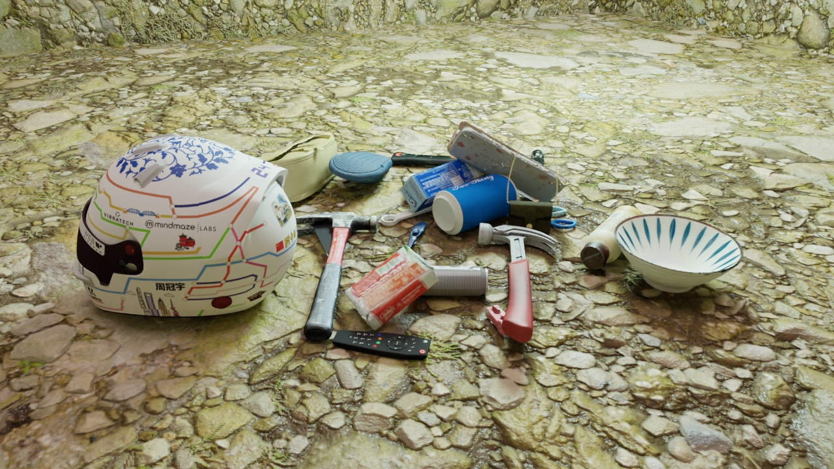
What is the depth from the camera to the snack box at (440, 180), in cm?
113.9
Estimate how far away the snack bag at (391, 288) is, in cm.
82.5
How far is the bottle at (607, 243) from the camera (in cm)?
97.1
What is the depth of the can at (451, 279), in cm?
87.0
